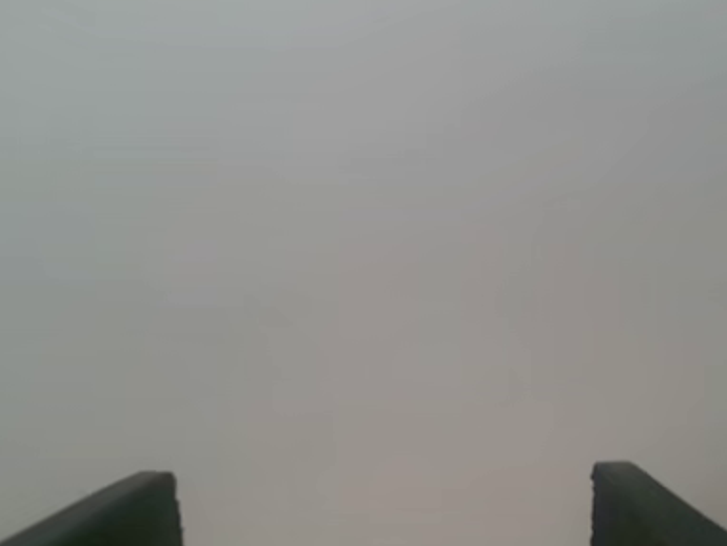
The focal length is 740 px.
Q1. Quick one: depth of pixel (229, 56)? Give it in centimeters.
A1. Around 32.8 cm

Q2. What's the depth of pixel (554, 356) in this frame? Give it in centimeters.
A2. Around 37.8 cm

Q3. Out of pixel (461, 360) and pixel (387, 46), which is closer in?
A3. Pixel (387, 46)

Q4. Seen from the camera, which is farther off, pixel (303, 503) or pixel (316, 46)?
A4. Pixel (303, 503)

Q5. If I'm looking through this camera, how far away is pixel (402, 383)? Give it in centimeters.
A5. Around 39.2 cm

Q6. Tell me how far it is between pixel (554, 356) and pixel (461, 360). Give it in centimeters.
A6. Around 4.9 cm

